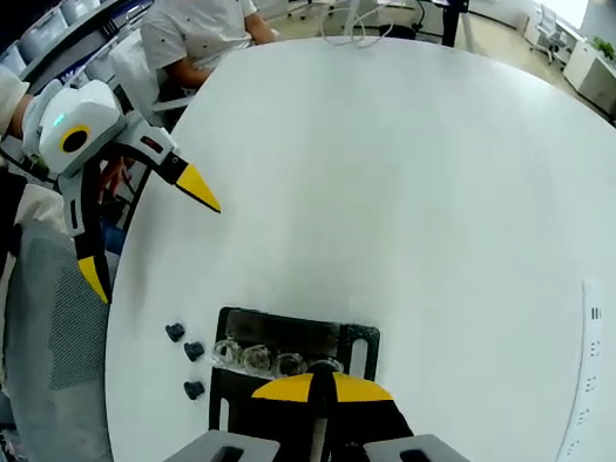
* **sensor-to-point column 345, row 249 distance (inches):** 8.5
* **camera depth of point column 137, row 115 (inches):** 6.7
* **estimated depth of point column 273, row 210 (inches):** 9.6
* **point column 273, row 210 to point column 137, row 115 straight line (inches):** 6.6
